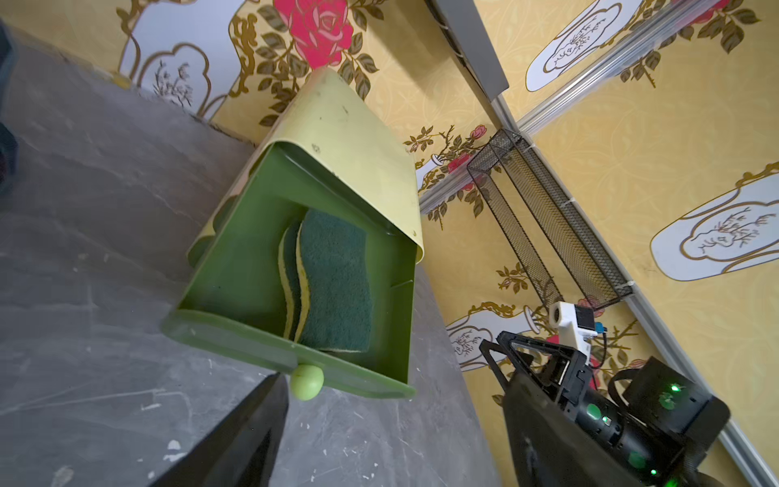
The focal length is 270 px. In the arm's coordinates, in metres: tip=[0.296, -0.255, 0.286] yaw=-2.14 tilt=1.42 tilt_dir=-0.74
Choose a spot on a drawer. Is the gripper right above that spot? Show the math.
Drawer: pixel (235, 269)
Where the gripper would land: below the picture
Error right in the picture: about -0.041 m
Error up in the picture: about 0.109 m
Picture right, in the arm's axes = (cos(yaw), sin(yaw)) = (cos(-2.14), sin(-2.14)) = (-0.539, -0.842)
Picture up, in the arm's axes = (-sin(yaw), cos(yaw)) = (0.842, -0.539)
Move = error right * picture right + error up * picture up = -0.041 * (-0.539, -0.842) + 0.109 * (0.842, -0.539) = (0.114, -0.024) m
Goal = tip + move = (0.296, -0.255) + (0.114, -0.024) = (0.410, -0.279) m
Length of the move = sqrt(0.114^2 + (-0.024)^2) = 0.116 m
Lined up (within 0.02 m)? 0.116 >= 0.02, so no
